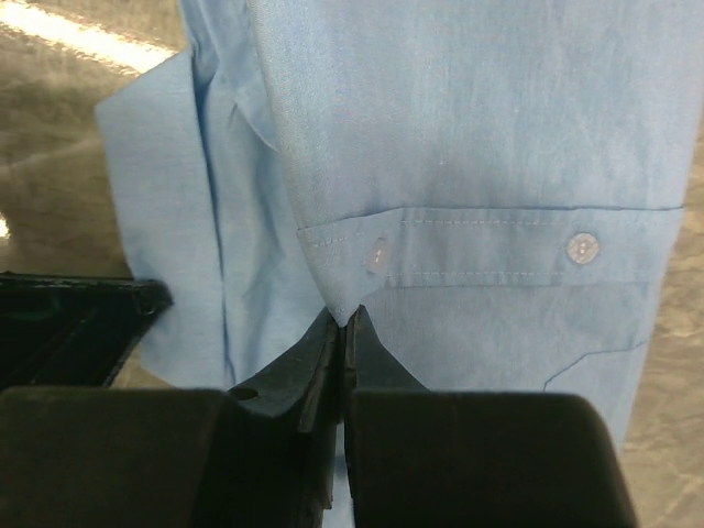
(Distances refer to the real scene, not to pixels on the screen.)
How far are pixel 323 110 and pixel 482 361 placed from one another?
0.148 m

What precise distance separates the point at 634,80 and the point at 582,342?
5.35 inches

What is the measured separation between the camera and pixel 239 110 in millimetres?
182

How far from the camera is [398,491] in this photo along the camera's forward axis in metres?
0.029

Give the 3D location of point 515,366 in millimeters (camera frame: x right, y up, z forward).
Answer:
(84, -57, 233)

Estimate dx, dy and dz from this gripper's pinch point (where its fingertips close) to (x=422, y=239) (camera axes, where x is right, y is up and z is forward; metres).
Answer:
(0.034, 0.029, 0.053)

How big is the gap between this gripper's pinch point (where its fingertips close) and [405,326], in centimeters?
7.0

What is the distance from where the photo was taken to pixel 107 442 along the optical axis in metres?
0.032

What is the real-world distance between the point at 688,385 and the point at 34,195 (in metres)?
0.404

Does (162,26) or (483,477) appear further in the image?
(162,26)

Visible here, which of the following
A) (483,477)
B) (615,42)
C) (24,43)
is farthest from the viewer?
(615,42)

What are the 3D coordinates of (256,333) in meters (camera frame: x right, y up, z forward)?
(-0.050, -0.034, 0.207)

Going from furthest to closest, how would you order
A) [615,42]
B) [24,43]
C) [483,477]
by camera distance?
1. [615,42]
2. [24,43]
3. [483,477]

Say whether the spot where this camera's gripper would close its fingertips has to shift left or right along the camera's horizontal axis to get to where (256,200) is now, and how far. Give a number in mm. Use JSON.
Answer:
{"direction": "left", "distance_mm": 41}

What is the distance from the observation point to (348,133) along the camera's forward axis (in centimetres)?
17.6

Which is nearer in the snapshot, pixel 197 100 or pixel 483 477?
pixel 483 477

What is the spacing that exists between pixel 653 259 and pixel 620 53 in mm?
108

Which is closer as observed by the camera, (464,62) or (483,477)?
(483,477)

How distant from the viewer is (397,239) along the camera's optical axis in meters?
0.199

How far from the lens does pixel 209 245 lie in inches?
7.57

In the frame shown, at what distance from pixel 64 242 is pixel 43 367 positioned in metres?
0.071

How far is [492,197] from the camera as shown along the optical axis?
203 mm

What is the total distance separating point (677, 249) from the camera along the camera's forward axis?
264mm

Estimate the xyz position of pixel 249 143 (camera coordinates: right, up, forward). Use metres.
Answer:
(-0.048, 0.051, 0.186)

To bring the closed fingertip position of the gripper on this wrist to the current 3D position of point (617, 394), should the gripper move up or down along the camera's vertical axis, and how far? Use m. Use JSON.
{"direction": "down", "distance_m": 0.062}

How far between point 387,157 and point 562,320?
0.131 m

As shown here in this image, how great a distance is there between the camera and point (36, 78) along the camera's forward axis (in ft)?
0.569
